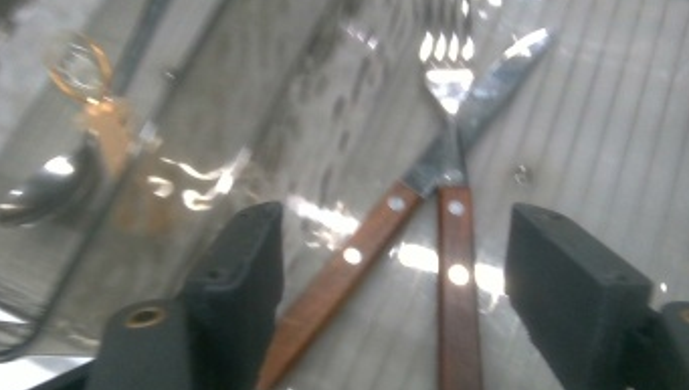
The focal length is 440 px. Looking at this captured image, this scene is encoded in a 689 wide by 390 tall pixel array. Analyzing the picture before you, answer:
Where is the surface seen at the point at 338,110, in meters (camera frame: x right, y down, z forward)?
(-0.002, -0.033, 0.172)

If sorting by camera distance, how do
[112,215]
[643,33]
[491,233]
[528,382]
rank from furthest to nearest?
[643,33], [491,233], [528,382], [112,215]

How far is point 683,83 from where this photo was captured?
189mm

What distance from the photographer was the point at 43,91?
0.251 m

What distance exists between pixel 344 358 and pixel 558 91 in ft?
0.493

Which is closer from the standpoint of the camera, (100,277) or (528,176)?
(100,277)

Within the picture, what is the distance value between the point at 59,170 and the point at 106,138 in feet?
0.086

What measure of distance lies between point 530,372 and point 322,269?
0.086 meters

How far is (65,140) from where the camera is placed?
23.5cm

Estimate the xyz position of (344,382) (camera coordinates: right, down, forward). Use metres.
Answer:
(0.000, 0.072, 0.167)

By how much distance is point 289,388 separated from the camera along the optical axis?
0.169 m

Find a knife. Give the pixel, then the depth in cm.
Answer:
[340, 265], 17.2 cm

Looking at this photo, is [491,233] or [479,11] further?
[479,11]

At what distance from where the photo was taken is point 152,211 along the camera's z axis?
143 mm

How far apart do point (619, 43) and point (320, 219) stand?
0.527ft

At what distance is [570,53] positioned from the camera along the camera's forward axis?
0.669ft

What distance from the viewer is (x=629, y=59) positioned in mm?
198

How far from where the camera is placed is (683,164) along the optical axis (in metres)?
0.176

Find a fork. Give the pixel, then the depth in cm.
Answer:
(457,316), 15.8 cm
